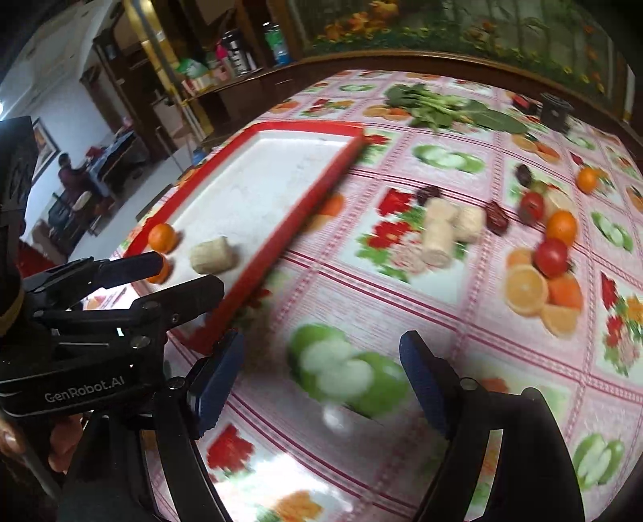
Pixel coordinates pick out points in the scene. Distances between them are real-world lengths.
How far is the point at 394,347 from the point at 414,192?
147 mm

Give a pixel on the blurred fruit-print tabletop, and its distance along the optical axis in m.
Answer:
(462,305), 0.149 m

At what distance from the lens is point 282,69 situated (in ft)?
3.544

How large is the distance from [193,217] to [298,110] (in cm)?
29.9

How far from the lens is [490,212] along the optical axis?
163 millimetres

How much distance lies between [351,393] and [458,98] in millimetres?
502

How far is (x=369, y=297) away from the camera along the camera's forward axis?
0.172 metres

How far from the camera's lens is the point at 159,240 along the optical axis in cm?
23.9

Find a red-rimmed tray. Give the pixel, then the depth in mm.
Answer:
[305,209], 211 mm

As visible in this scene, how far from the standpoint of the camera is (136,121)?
230.7cm

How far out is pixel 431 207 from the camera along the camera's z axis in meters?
0.175

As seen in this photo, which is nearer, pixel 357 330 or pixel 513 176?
pixel 357 330

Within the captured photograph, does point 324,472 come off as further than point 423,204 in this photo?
No

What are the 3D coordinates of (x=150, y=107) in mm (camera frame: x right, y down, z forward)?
(-2425, -2298, 2354)

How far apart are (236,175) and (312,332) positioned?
0.253 metres

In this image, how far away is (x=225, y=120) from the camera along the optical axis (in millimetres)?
1641

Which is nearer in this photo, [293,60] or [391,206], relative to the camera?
[391,206]

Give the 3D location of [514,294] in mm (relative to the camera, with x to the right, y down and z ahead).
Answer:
(144, 20, 140)

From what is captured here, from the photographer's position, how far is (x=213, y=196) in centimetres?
29.9
